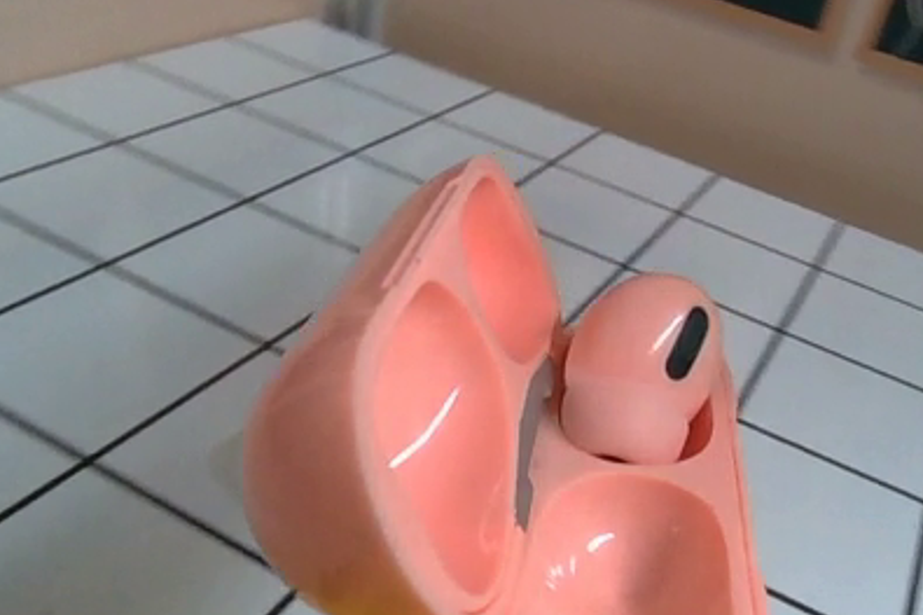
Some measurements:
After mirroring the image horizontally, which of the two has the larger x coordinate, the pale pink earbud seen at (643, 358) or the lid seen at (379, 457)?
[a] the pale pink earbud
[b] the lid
[b] the lid
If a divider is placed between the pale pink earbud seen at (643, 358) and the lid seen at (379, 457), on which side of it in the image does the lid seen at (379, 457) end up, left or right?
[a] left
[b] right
[a] left
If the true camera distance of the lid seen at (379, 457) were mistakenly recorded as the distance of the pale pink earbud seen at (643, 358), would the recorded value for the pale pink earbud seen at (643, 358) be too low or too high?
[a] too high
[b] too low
[b] too low
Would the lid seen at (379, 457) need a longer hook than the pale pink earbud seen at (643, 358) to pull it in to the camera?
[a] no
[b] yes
[a] no
